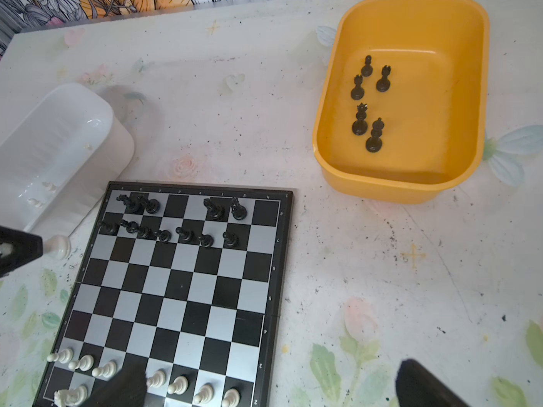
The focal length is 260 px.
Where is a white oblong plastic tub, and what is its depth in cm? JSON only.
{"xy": [38, 183], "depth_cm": 44.0}
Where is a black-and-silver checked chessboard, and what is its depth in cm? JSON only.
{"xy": [174, 305], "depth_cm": 31.1}
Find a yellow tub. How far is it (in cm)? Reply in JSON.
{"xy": [423, 34], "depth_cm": 34.5}
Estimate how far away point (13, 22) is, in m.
0.636
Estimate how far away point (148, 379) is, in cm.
27.6
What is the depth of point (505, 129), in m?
0.313
